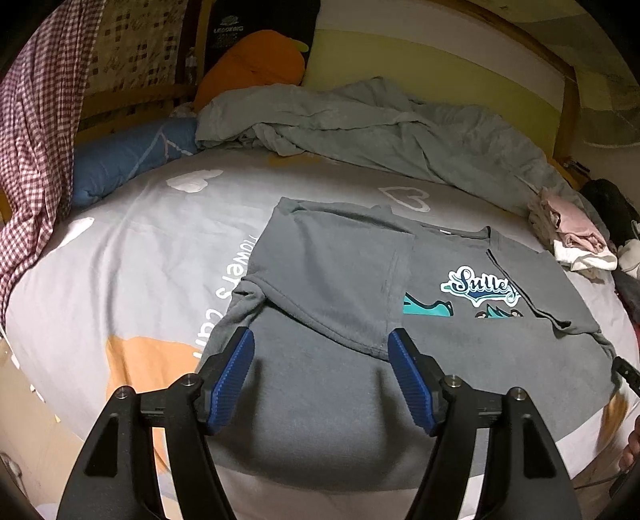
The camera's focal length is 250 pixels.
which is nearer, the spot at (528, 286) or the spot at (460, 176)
The spot at (528, 286)

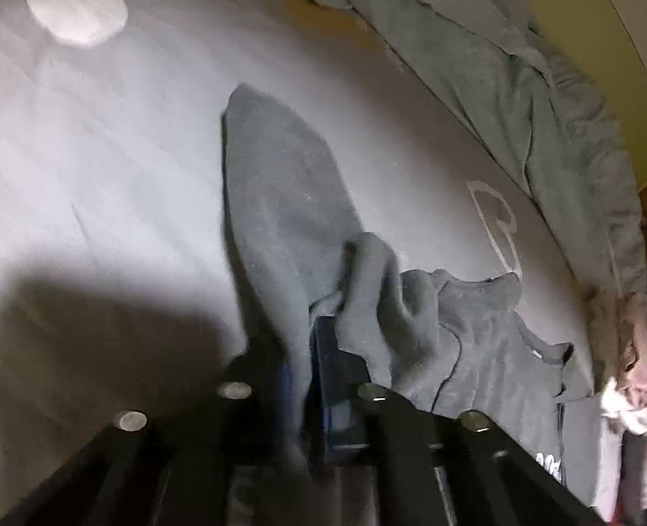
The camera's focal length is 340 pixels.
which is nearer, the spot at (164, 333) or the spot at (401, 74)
The spot at (164, 333)

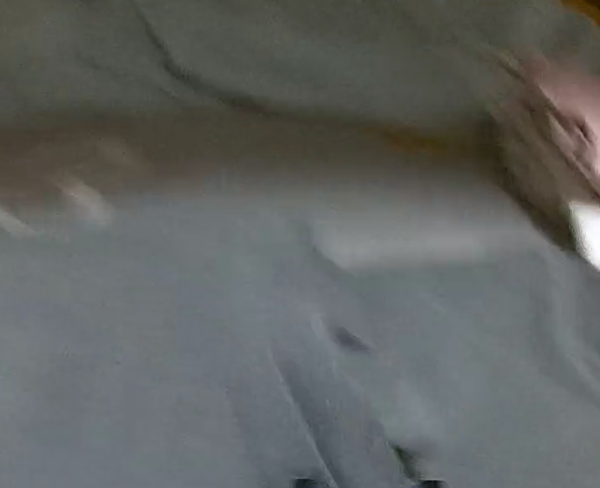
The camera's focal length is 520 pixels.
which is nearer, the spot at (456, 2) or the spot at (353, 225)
The spot at (353, 225)

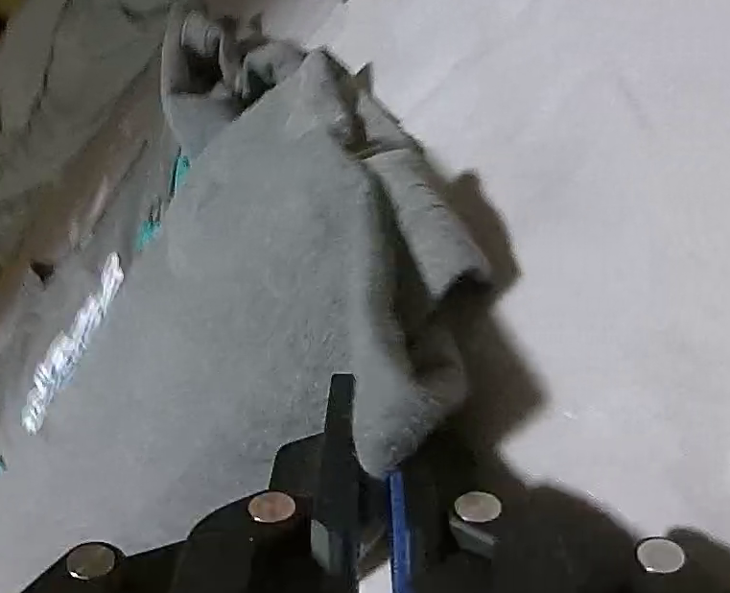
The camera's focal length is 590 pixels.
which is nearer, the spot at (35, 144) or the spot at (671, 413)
The spot at (671, 413)

